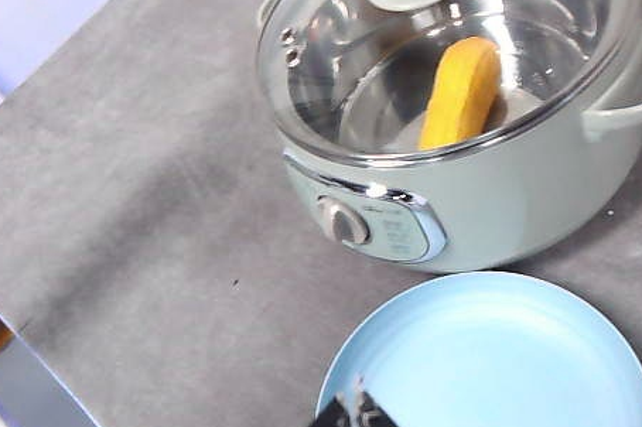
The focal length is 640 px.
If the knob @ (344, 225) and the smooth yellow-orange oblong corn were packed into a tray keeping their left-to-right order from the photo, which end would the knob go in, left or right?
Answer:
left
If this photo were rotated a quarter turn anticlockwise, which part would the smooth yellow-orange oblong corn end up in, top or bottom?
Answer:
top
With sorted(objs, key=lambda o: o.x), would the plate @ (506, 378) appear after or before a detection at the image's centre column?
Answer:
after
